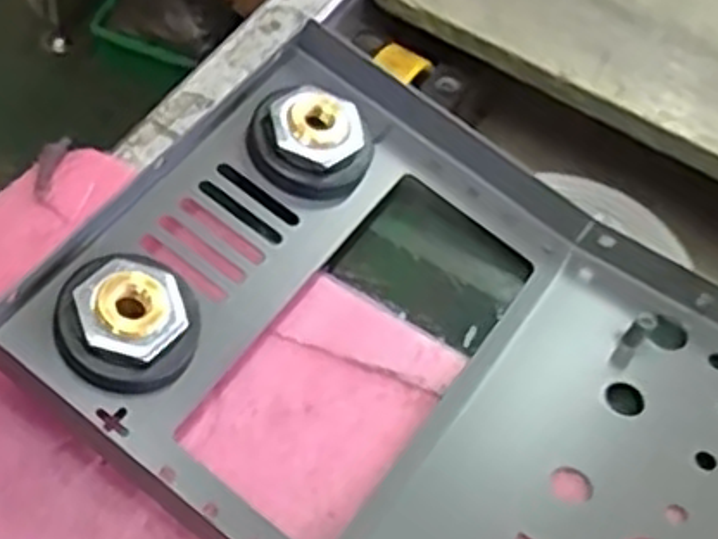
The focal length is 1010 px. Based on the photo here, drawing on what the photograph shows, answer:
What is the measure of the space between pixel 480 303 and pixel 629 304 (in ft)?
0.16

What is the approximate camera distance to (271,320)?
288mm

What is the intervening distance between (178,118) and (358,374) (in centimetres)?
11.7

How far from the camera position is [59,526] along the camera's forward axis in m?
0.24

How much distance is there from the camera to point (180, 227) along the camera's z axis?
0.936ft

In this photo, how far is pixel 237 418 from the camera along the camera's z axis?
0.890ft

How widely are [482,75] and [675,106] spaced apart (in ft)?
0.23

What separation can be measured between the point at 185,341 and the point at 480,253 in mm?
108

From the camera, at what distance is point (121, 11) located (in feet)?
4.35

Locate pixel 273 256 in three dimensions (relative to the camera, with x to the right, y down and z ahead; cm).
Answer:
(-2.5, -0.4, 29.2)

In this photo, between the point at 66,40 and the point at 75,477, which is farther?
the point at 66,40

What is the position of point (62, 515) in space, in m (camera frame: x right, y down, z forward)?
(-0.075, 0.062, 0.246)

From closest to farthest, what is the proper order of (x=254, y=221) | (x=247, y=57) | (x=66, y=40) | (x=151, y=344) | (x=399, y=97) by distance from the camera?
(x=151, y=344) < (x=254, y=221) < (x=399, y=97) < (x=247, y=57) < (x=66, y=40)

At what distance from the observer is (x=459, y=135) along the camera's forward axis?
324mm

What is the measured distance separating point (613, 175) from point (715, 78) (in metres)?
0.05

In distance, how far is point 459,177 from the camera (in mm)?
333

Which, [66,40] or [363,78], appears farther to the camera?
[66,40]

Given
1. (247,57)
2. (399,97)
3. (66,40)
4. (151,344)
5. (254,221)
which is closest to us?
(151,344)

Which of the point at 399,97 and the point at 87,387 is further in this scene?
the point at 399,97

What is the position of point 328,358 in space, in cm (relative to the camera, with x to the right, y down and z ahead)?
(-0.9, 2.5, 28.7)

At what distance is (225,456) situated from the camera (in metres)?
0.26

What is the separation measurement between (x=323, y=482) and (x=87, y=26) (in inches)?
46.61

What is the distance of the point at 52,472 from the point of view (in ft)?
0.83
